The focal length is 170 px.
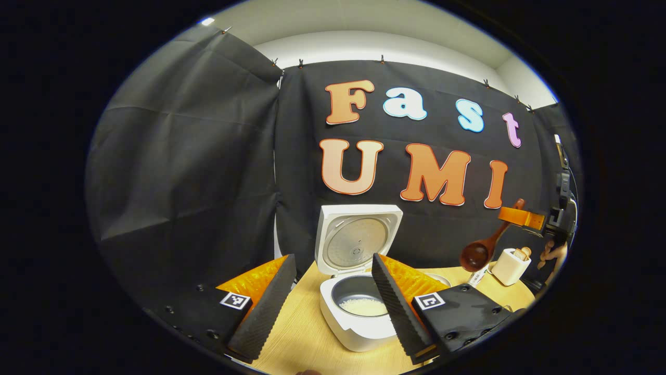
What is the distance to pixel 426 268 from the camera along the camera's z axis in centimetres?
71.9

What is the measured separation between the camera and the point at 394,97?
0.73 meters

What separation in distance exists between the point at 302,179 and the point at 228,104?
0.63 meters

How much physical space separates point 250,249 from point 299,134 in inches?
31.14

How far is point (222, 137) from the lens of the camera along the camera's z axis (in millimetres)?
563

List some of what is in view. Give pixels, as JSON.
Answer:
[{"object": "chopstick holder", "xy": [510, 266]}, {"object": "wooden spoon", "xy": [484, 248]}, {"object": "rice cooker", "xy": [358, 313]}]

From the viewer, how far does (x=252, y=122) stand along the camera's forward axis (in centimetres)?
72.5

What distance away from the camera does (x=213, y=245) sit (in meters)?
0.53

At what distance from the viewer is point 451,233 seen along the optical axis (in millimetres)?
670

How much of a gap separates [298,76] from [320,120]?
0.47 metres

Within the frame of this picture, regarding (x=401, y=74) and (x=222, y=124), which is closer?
(x=222, y=124)

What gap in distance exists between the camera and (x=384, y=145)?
2.542 feet

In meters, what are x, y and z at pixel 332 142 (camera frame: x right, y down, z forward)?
(0.001, -0.284, 0.867)

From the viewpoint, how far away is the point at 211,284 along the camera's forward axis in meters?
0.47

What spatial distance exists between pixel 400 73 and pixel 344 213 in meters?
0.98

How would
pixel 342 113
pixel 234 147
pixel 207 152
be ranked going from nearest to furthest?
1. pixel 207 152
2. pixel 234 147
3. pixel 342 113

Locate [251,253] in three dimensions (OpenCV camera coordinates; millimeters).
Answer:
(-434, 390, 750)

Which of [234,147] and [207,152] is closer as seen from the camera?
[207,152]
